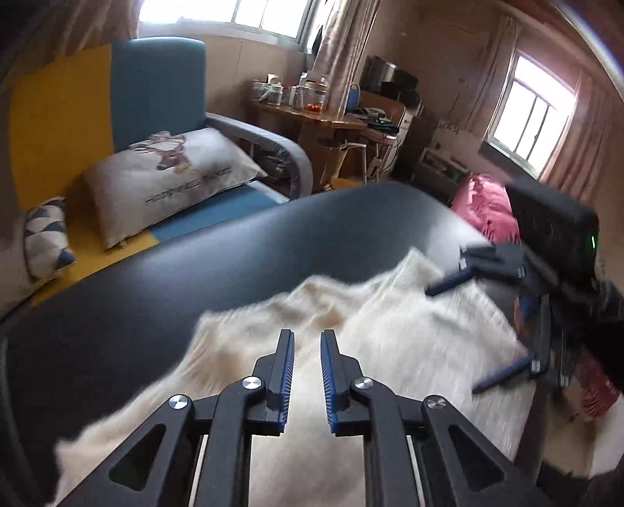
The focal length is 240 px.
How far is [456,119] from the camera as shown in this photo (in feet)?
5.99

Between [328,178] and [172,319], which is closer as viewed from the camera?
[172,319]

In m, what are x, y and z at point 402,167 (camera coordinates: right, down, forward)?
(1.056, -1.163, 2.338)

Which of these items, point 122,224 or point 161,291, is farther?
point 122,224

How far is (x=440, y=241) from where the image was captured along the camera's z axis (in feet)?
1.23

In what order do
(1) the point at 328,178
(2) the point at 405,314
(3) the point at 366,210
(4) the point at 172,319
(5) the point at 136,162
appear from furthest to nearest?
(1) the point at 328,178
(5) the point at 136,162
(3) the point at 366,210
(2) the point at 405,314
(4) the point at 172,319

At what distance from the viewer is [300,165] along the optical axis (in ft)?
1.97

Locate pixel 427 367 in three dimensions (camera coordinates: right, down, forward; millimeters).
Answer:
(106, 84, 180)

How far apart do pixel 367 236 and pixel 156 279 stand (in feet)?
0.87

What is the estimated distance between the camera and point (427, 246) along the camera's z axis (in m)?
0.35

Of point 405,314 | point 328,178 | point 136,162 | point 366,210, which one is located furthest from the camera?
point 328,178

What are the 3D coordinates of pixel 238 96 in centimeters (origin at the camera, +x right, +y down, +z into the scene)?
(-36.1, -92.4, 97.6)

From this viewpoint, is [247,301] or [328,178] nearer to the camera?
[247,301]

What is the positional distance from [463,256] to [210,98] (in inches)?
48.93

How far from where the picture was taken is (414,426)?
0.06 metres

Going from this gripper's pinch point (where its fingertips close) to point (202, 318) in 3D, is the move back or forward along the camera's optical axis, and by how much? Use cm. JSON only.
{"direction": "forward", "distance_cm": 5.2}

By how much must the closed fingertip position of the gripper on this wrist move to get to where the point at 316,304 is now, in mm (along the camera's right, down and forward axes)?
(8, -6, 78)

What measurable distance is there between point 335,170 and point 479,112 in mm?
2099

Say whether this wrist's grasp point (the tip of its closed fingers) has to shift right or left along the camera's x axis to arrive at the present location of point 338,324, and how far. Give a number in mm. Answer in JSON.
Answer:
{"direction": "right", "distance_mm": 27}

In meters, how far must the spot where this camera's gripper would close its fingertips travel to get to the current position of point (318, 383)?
0.05

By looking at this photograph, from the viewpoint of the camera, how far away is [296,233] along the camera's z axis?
288 mm

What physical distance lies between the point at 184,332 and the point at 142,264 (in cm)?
9.2

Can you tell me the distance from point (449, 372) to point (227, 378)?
19.0 centimetres

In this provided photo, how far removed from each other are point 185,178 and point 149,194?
0.11 meters

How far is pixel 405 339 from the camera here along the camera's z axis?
0.20 meters

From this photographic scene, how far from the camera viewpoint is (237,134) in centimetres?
64.8

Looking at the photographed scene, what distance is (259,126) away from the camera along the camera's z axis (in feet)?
3.87
